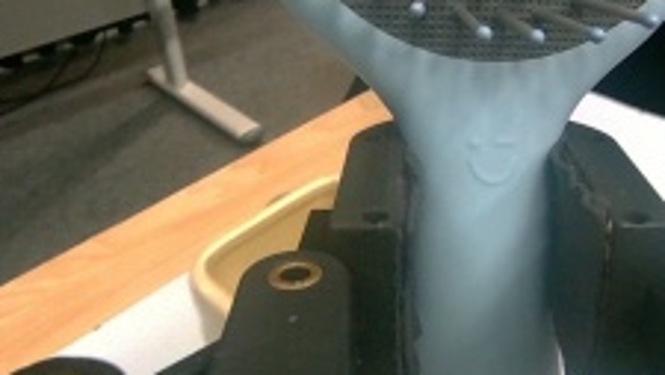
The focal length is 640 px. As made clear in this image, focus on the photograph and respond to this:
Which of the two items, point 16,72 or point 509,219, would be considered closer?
point 509,219

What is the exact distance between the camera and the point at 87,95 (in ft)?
6.349

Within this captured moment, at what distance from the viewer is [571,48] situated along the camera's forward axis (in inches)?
3.03

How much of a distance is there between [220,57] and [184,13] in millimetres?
345

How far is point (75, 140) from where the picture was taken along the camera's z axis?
1.754 m

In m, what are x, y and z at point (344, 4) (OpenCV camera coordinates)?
(0.002, -0.024, 0.083)

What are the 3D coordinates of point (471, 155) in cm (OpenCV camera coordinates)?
(1.8, -0.4, 8.1)

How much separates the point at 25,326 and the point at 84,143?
142.8 cm

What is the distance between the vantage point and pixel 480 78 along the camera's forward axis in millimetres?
80

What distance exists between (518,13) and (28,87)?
7.050 feet

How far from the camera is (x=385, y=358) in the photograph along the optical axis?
78 mm

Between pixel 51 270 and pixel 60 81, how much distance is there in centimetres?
173.6

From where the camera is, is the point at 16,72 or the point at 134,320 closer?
the point at 134,320

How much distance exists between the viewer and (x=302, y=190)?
0.264 m

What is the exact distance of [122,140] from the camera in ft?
5.692

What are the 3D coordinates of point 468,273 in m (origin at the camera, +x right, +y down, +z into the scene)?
(0.018, 0.011, 0.083)

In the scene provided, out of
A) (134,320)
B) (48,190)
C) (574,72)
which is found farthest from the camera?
(48,190)

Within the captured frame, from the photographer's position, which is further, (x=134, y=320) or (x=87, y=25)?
(x=87, y=25)

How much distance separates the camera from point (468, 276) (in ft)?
0.272

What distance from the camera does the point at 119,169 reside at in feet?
5.360

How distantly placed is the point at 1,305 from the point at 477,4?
41.3 centimetres

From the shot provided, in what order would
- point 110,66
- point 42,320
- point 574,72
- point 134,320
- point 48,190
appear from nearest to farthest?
1. point 574,72
2. point 134,320
3. point 42,320
4. point 48,190
5. point 110,66
